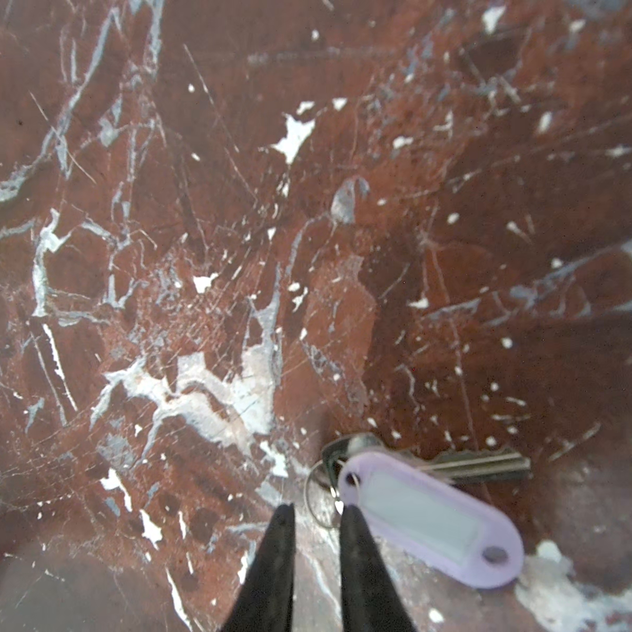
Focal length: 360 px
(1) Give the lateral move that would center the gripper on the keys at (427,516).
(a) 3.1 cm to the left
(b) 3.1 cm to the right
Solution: (b)
